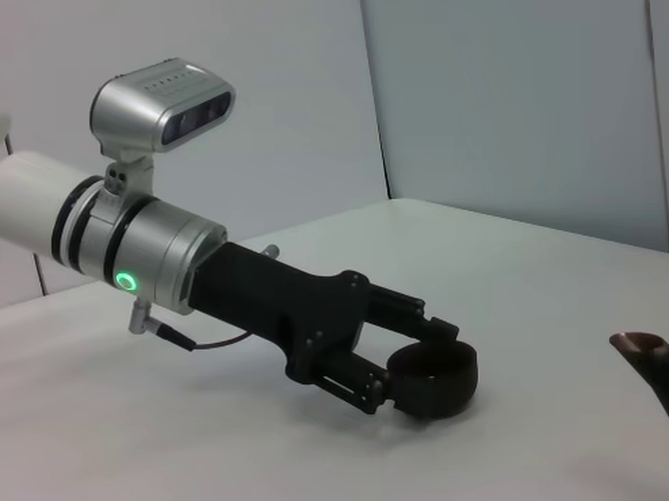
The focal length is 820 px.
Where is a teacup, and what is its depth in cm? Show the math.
Position in the image: (429, 377)
Opposite edges: (389, 383), (476, 377)
Apparent span = √((476 − 389)² + (383 − 377)²) = 87 px
Physical span ≈ 4.9 cm
Depth = focal length × physical span / apparent span = 820 × 4.9 / 87 = 46.2 cm
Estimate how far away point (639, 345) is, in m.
0.279
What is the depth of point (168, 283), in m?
0.452
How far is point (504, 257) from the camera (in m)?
0.707
